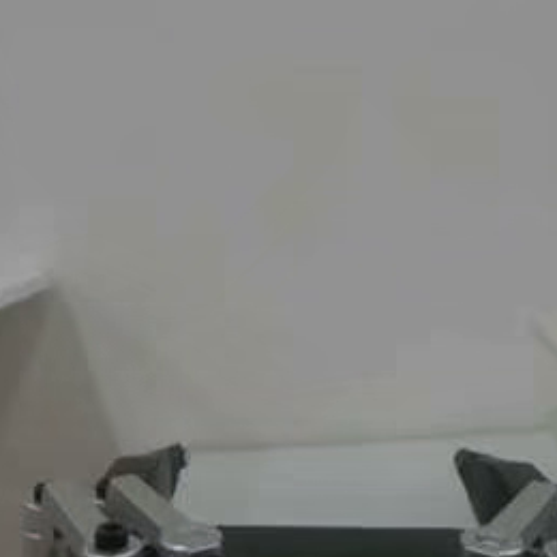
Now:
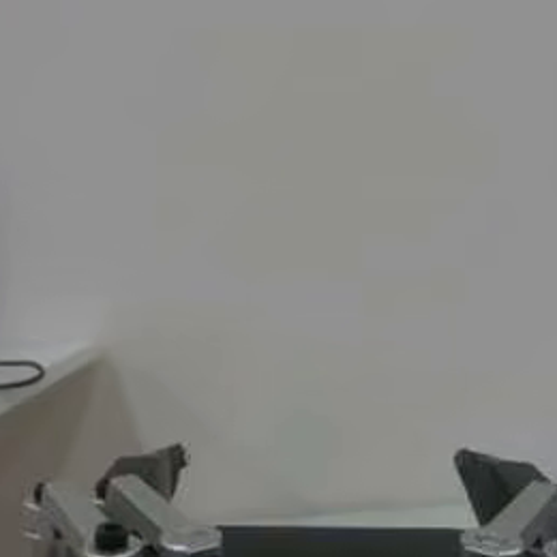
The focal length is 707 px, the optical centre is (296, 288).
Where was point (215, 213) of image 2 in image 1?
[168, 144]
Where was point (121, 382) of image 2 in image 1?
[71, 313]
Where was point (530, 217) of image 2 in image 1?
[482, 157]
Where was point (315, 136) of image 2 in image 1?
[271, 67]
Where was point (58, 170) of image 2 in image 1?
[9, 95]
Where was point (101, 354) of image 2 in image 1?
[53, 284]
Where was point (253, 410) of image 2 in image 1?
[204, 343]
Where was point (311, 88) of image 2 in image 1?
[268, 19]
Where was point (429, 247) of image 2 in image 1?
[382, 184]
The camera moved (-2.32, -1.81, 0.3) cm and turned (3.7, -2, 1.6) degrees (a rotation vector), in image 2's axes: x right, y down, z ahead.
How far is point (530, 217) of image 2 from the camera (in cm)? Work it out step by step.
Same point in image 1: (482, 157)
Lens distortion: small
With the camera's turn undone = (482, 157) rotated by (-3.7, 2, -1.6) degrees = (504, 197)
Parallax in x = 504 - 530 = -26 px
Pixels from centre = 504 - 296 = 208 px
Depth = (focal length * move right - pixels from centre * move ahead) / parallax = (707 * (-2.32) - 208 * 0.3) / (-26) = (-1640.24 - 62.4) / (-26) = -1702.64 / (-26) = 65.5 cm
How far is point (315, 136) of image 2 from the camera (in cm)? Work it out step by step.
Same point in image 1: (271, 67)
Lens distortion: small
With the camera's turn undone = (271, 67) rotated by (-3.7, 2, -1.6) degrees = (291, 117)
Parallax in x = 291 - 315 = -24 px
Pixels from centre = 291 - 296 = -5 px
Depth = (focal length * move right - pixels from centre * move ahead) / parallax = (707 * (-2.32) - (-5) * 0.3) / (-24) = (-1640.24 - (-1.5)) / (-24) = -1638.74 / (-24) = 68.3 cm
